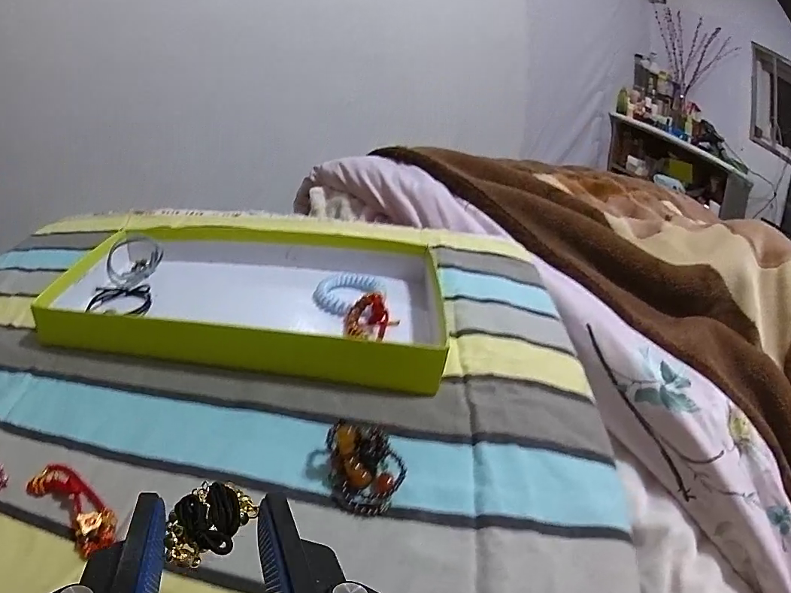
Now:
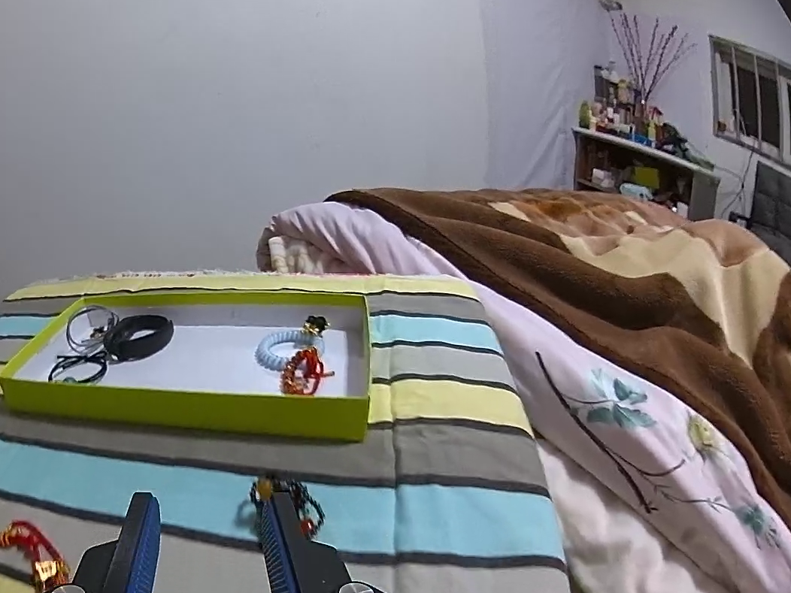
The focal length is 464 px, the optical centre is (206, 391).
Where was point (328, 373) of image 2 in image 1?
[393, 322]
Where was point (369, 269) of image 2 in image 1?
[418, 225]
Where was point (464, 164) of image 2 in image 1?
[500, 136]
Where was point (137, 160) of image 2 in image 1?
[169, 105]
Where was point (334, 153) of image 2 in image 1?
[371, 112]
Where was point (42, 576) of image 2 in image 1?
[84, 528]
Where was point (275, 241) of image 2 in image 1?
[316, 191]
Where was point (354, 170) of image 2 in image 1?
[388, 132]
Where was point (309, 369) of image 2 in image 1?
[375, 315]
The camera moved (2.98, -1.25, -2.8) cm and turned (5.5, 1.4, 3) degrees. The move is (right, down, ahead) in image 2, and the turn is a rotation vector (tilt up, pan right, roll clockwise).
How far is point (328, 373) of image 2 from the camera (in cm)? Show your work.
In image 1: (393, 322)
Lens distortion: too large to triangulate
Depth by eye ≈ 33.7 cm
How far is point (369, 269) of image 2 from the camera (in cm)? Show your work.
In image 1: (418, 225)
Lens distortion: too large to triangulate
Depth by eye ≈ 60.1 cm
